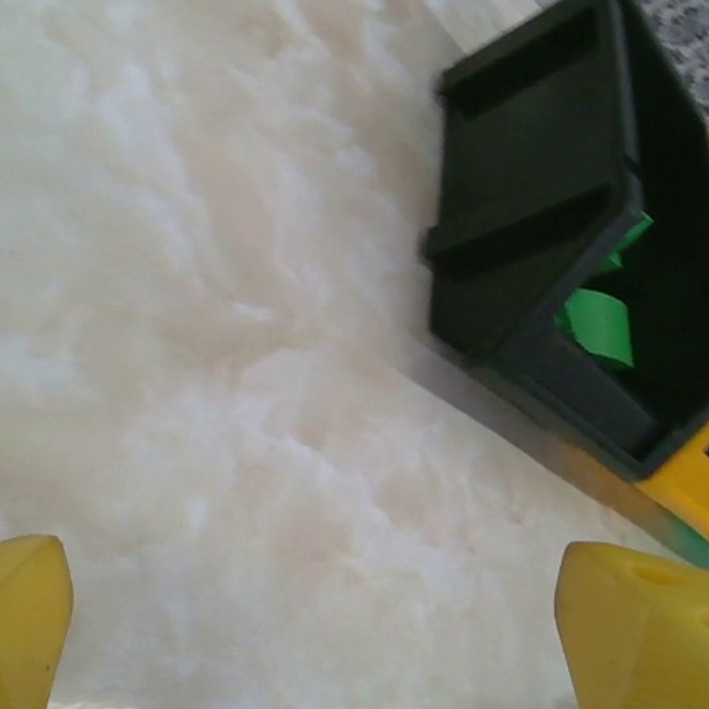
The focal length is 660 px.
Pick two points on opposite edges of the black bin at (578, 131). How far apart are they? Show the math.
Actual size ≈ 18.0 cm
Opposite edges: (474, 54), (685, 441)
Apparent size = √((685 − 474)² + (441 − 54)²) = 441 px
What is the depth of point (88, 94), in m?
0.162
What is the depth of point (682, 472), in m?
0.278
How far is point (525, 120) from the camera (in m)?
0.251
